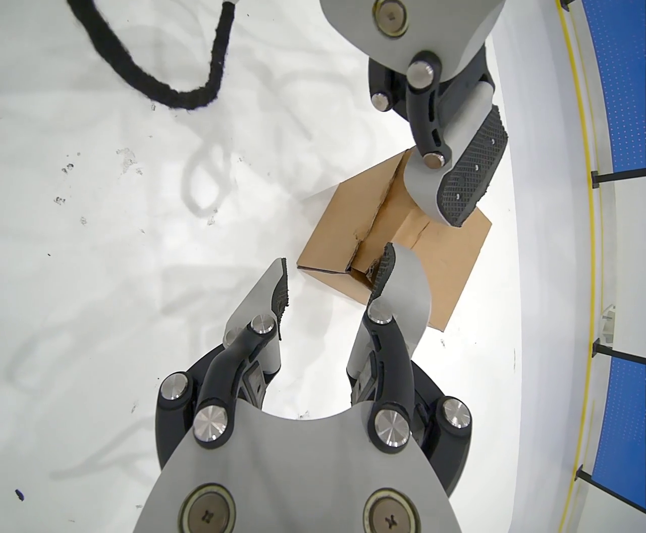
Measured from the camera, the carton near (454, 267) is 15 cm away.
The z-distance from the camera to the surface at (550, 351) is 161 cm.
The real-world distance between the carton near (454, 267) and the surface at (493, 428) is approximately 31 cm.
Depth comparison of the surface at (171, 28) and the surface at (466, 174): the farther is the surface at (171, 28).
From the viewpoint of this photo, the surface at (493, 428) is 30 cm away.
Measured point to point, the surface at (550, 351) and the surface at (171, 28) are 246 cm apart.
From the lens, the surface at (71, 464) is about 15 cm away.
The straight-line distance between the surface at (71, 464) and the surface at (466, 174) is 29 cm.
